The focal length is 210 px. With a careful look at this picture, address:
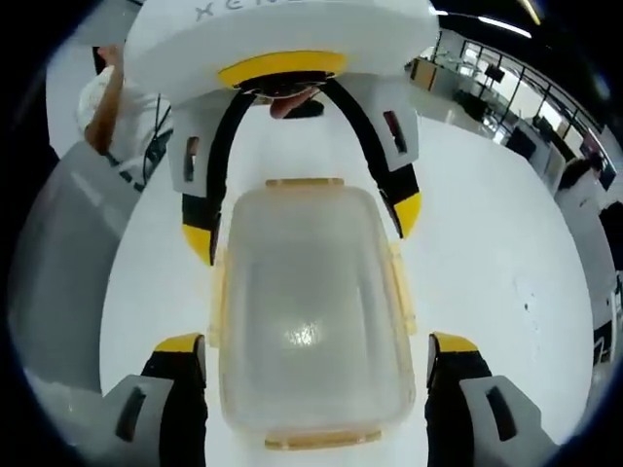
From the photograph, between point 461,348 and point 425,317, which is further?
point 425,317

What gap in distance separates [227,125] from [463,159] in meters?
0.463

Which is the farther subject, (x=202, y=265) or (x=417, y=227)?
(x=417, y=227)

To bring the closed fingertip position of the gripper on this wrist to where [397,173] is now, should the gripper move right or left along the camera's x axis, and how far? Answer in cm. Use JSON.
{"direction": "right", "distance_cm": 3.6}

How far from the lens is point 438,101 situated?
2559 millimetres

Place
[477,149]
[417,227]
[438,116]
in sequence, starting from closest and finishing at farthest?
[417,227]
[477,149]
[438,116]

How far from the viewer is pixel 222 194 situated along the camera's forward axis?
11.1 cm

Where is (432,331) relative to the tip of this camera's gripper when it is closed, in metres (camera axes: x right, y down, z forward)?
(0.105, 0.036, 0.037)

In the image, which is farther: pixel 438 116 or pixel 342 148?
pixel 438 116

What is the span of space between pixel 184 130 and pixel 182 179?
29 millimetres

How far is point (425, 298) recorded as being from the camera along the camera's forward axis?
0.183 metres

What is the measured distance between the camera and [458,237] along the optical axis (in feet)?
0.737

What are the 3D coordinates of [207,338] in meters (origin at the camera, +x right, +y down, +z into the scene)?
(-0.098, 0.091, 0.155)

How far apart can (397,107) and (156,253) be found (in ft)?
0.889

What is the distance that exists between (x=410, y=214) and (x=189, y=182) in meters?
0.136

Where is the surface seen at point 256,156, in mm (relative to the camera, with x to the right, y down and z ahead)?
(-88, -125, 285)

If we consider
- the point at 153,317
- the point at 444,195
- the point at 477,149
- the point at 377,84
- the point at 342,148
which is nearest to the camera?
the point at 377,84

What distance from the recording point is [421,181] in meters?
0.275

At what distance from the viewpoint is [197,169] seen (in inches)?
3.50

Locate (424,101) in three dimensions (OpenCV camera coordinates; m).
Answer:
(1.773, -2.216, 2.421)

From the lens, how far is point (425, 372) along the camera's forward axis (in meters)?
0.143

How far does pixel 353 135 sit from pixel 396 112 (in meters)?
0.278

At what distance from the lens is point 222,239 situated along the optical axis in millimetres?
207

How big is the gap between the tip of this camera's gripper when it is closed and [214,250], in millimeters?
97

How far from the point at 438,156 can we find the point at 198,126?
0.401m

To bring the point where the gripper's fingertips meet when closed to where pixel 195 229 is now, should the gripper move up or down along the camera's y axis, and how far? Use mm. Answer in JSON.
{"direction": "up", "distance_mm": 62}

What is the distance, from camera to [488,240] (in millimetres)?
226
